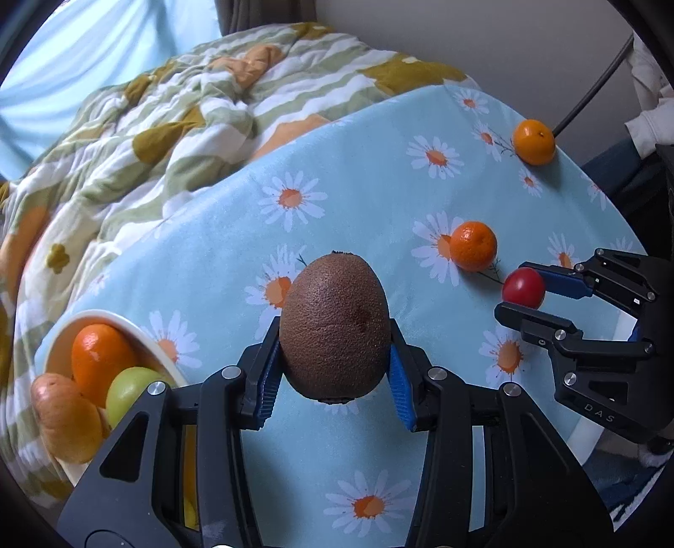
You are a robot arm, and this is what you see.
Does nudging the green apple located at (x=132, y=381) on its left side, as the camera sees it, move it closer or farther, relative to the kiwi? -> Closer
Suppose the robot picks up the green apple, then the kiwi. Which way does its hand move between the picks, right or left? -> Right
